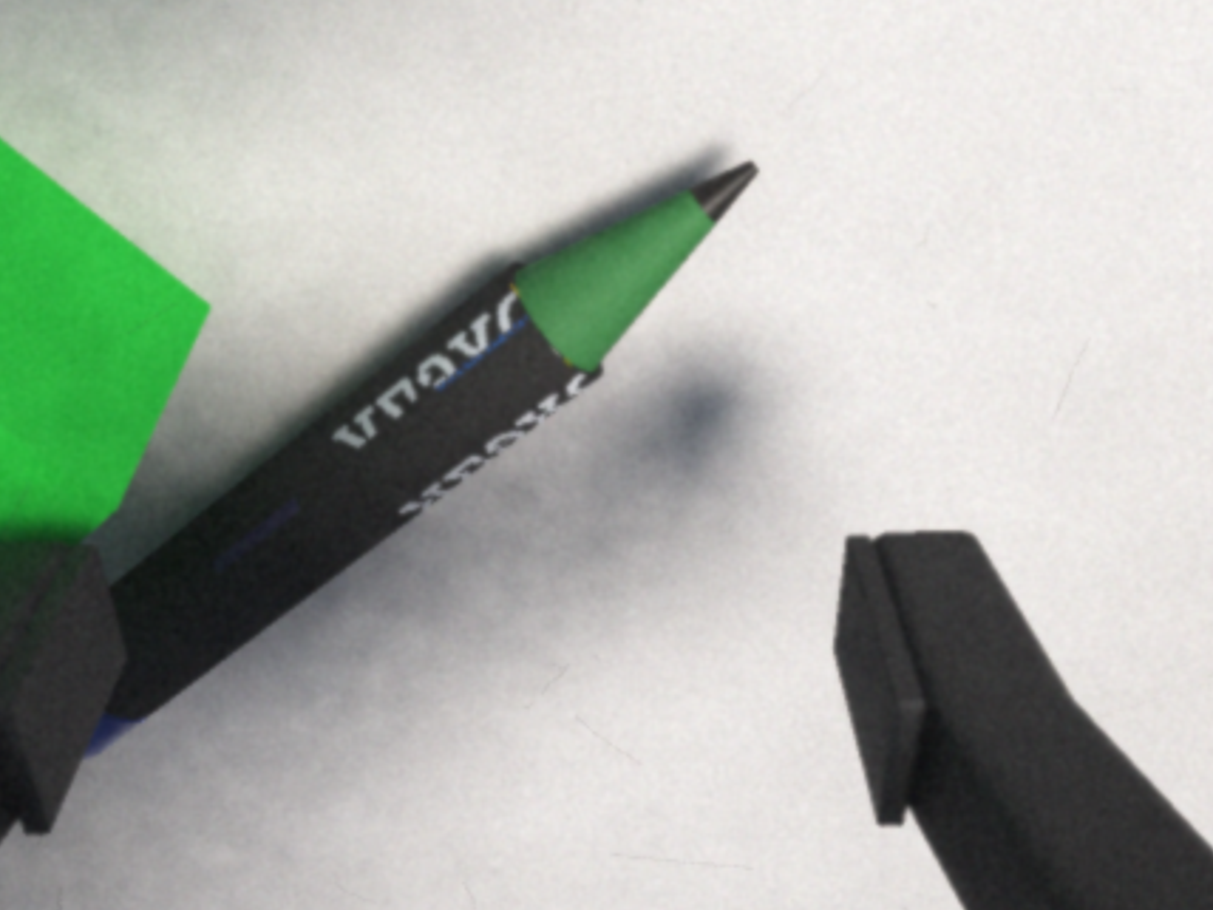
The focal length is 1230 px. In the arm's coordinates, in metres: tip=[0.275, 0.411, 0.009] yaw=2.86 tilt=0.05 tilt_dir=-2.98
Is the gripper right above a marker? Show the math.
Marker: at (395, 449)
Spot straight below the gripper: (482, 423)
Gap right in the picture ~ -0.011 m
Gap up in the picture ~ -0.003 m
Picture right, in the arm's axes = (cos(yaw), sin(yaw)) = (cos(2.86), sin(2.86)) = (-0.961, 0.278)
Picture up, in the arm's axes = (-sin(yaw), cos(yaw)) = (-0.278, -0.961)
Move = gap right * picture right + gap up * picture up = -0.011 * (-0.961, 0.278) + (-0.003) * (-0.278, -0.961) = (0.011, 0.000) m
New position = tip + move = (0.275, 0.411) + (0.011, 0.000) = (0.286, 0.411) m
Distance to move = sqrt(0.011**2 + 0.000**2) = 0.011 m
Lined up (within 0.02 m)? 0.011 < 0.02, so yes
